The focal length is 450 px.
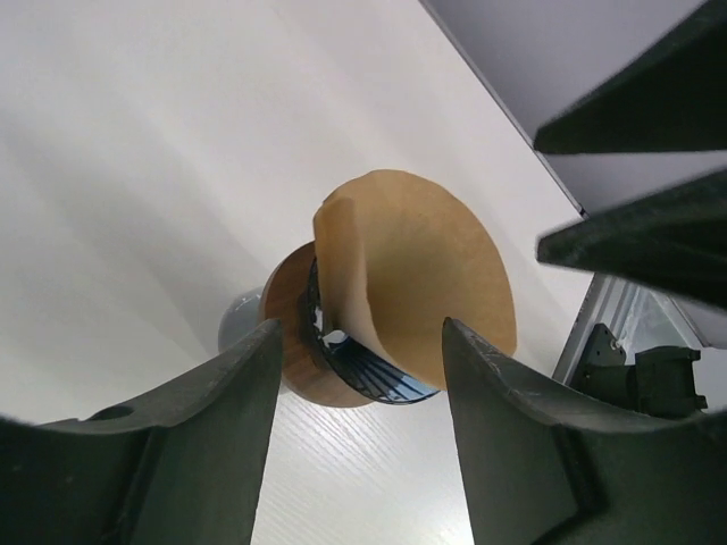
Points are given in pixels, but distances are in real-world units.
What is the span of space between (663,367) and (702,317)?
366 mm

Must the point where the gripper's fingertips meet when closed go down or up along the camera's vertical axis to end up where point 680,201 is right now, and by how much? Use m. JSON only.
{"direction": "up", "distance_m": 0.039}

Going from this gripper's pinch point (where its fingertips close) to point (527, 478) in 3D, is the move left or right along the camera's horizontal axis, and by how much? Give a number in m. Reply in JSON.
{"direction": "right", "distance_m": 0.028}

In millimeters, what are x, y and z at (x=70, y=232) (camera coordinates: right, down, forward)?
(-214, -32, 318)

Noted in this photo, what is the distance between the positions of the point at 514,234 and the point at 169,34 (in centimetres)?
44.5

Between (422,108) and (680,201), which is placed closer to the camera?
(680,201)

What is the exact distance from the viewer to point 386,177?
8.11 inches

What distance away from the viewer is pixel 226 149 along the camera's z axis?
397mm

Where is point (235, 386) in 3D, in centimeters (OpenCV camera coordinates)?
(-2.8, 2.4, 9.5)

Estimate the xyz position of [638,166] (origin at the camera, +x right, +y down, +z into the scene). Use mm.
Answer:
(406, -164, 658)

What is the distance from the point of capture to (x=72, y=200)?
323mm

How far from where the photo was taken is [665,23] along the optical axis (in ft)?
1.754

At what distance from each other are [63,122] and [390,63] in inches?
14.09

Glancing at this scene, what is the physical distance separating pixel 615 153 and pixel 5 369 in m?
0.366

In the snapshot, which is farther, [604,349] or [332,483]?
[604,349]

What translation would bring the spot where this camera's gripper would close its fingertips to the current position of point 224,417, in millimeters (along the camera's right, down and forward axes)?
(-27, 10, -61)

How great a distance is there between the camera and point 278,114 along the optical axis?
43.4 cm

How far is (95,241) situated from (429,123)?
391mm

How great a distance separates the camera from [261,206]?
402 millimetres

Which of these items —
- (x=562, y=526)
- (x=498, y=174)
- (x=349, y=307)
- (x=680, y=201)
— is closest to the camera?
(x=562, y=526)

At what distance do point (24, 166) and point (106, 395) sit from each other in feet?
0.567

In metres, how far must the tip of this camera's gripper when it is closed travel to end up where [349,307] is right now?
0.035

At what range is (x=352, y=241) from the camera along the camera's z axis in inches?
7.01

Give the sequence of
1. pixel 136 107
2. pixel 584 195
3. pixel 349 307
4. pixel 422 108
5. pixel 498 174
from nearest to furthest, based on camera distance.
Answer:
pixel 349 307 < pixel 136 107 < pixel 422 108 < pixel 498 174 < pixel 584 195

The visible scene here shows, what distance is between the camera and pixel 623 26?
55.7 centimetres

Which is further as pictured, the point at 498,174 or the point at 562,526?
the point at 498,174

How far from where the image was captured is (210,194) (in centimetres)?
37.9
